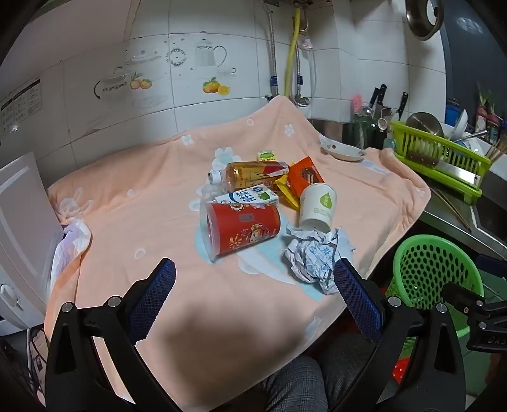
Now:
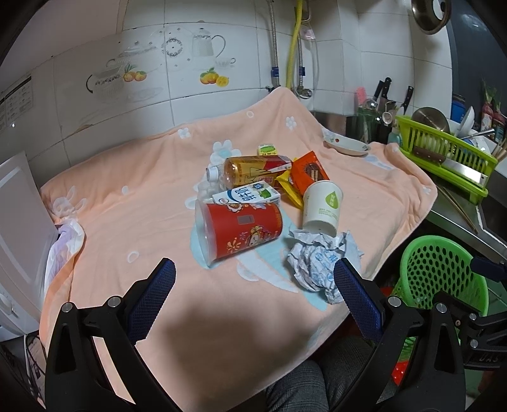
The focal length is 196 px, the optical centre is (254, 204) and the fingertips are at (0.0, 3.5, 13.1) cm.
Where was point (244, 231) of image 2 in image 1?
[245, 228]
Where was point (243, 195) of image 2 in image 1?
[244, 197]
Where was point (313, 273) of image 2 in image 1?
[308, 265]
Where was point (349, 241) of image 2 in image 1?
[340, 236]
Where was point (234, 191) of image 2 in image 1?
[235, 193]
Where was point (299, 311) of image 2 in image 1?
[296, 302]
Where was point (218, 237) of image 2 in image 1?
[221, 233]
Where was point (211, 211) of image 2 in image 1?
[215, 210]
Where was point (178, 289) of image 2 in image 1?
[182, 284]
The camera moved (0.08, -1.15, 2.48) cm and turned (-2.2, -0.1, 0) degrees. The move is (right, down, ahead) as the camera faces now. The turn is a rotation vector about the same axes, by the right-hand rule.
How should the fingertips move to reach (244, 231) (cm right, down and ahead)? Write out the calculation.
In image 1: (245, 228)
Lens distortion: small
With the camera's turn undone = (245, 228) rotated by (2.2, 0.1, 0) degrees = (245, 220)
Disparity in y = 220 - 231 = -11 px
Pixels from centre = 220 - 204 = 16 px
Depth = (focal length * move down - pixels from centre * move ahead) / disparity = (196 * (-1.15) - 16 * 2.48) / (-11) = (-225.4 - 39.68) / (-11) = -265.08 / (-11) = 24.1 cm
Right of the camera = (x - centre x) * depth / focal length = (244 - 254) * 24.1 / 196 = -1.2 cm
Down from the camera = (y - centre y) * depth / focal length = (231 - 204) * 24.1 / 196 = 3.3 cm
Offset = (right, down, depth) - fingertips = (-1.2, 3.3, 24.1) - (0.0, 3.5, 13.1) = (-1.2, -0.2, 11.0) cm
Would the fingertips close on that exact spot? no
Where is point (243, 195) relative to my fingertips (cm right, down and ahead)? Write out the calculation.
In image 1: (244, 197)
Lens distortion: small
With the camera's turn undone = (244, 197) rotated by (2.2, 0.1, 0) degrees = (244, 189)
Disparity in y = 189 - 195 = -6 px, too small to triangulate
Depth ~ 34.0 cm
Right of the camera = (x - centre x) * depth / focal length = (243 - 254) * 34.0 / 196 = -1.9 cm
Down from the camera = (y - centre y) * depth / focal length = (195 - 204) * 34.0 / 196 = -1.6 cm
Offset = (right, down, depth) - fingertips = (-1.9, -1.6, 34.0) - (0.0, 3.5, 13.1) = (-1.9, -5.1, 20.9) cm
Would the fingertips close on that exact spot? no
